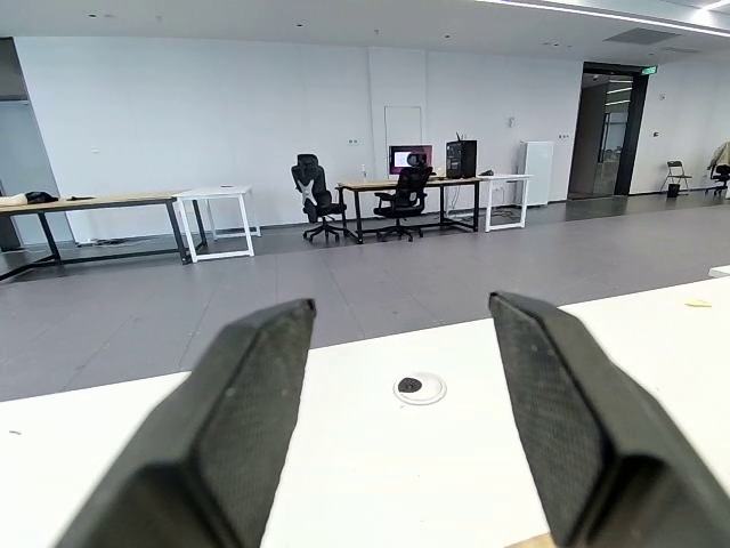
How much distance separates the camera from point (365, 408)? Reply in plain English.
From the lens, point (365, 408) is about 36 centimetres away.
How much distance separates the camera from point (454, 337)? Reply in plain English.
Point (454, 337) has a depth from the camera of 49 centimetres.
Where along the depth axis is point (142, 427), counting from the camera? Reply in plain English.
From where the picture was taken, point (142, 427) is about 5 centimetres away.
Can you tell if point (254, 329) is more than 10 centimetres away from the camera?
no
